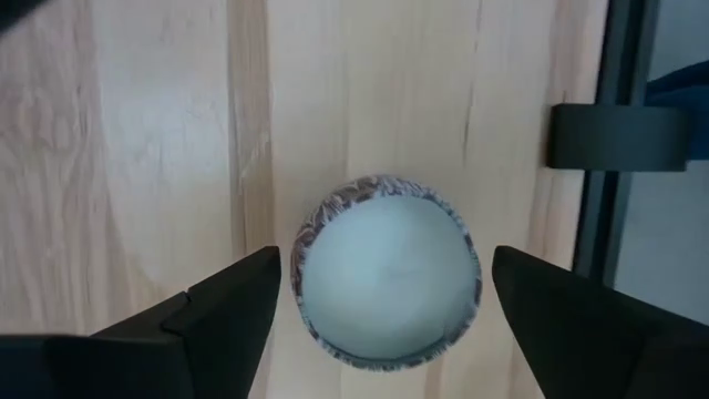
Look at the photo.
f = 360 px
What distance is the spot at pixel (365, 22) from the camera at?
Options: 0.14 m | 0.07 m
0.14 m
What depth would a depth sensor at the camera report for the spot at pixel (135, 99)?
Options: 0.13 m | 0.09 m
0.13 m
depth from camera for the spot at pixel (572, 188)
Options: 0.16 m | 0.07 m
0.16 m
